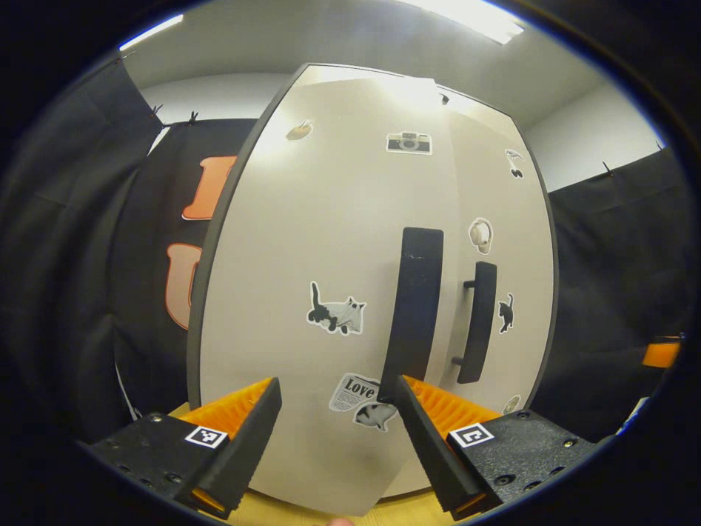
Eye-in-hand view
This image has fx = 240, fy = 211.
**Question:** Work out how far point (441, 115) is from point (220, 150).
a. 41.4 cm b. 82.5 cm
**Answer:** b

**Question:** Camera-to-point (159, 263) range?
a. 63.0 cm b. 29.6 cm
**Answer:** a

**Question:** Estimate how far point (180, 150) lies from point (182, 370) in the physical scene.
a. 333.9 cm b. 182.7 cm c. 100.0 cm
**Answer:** c

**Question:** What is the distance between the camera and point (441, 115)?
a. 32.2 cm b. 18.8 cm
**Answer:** a

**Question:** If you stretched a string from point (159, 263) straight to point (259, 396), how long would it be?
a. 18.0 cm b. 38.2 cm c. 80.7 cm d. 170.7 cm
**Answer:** c

